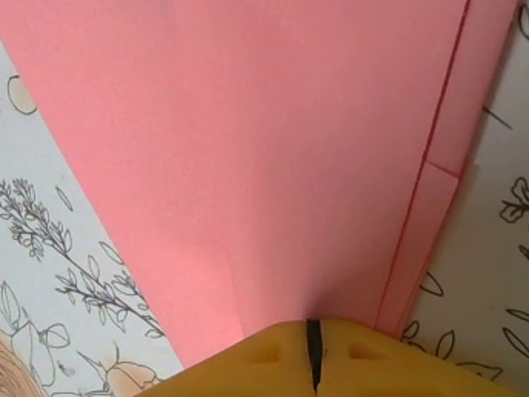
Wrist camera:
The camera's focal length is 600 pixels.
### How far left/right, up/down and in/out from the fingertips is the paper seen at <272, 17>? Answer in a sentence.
To bring the fingertips to the paper seen at <272, 17>, the gripper must move 0.01 meters left, 0.05 meters up and 0.01 meters forward.

